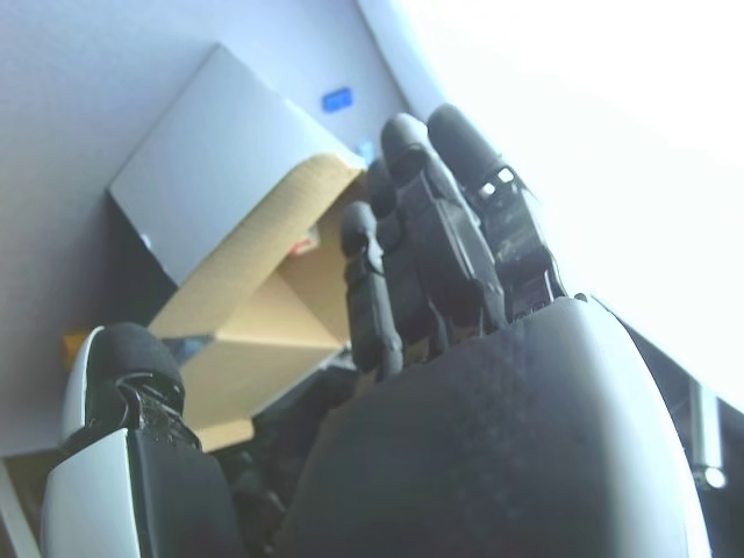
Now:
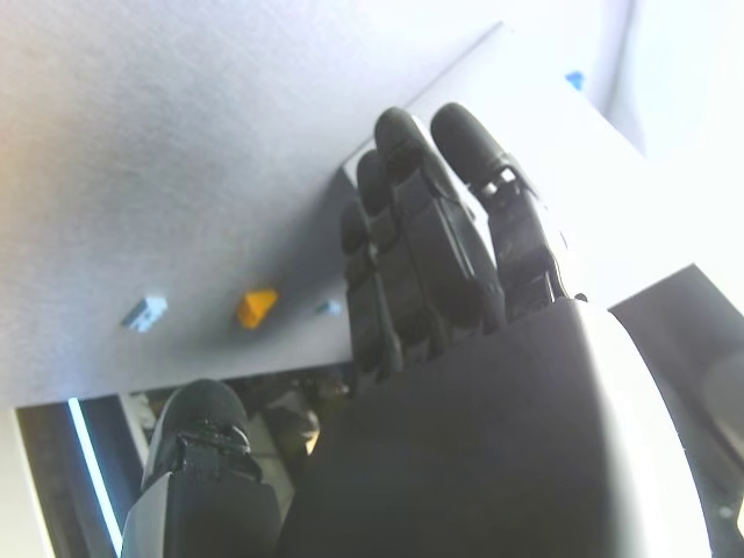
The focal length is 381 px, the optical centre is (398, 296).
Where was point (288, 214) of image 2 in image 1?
[70, 242]
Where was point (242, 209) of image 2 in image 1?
[7, 240]
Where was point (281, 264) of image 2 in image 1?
[92, 298]
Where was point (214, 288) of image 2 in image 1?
[17, 330]
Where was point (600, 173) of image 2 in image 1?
[293, 147]
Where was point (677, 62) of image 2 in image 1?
[417, 66]
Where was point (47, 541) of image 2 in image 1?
out of view
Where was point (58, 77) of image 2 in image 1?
out of view
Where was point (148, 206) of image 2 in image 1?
out of view
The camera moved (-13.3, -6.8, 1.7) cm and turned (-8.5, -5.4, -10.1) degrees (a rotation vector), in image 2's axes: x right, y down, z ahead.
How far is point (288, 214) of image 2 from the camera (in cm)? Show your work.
Same point in image 1: (70, 242)
Lens distortion: small
Without the rotation = (70, 242) rotated by (8.5, 5.4, 10.1) degrees = (134, 136)
Disparity in x = 134 - 288 = -154 px
Pixels from centre = 134 - 398 = -264 px
Depth = (focal length * move right - pixels from centre * move ahead) / disparity = (381 * (-13.3) - (-264) * 1.7) / (-154) = (-5067.3 - (-448.8)) / (-154) = -4618.5 / (-154) = 30.0 cm
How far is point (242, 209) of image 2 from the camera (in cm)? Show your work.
Same point in image 1: (7, 240)
Lens distortion: too large to triangulate
Depth ~ 26.3 cm
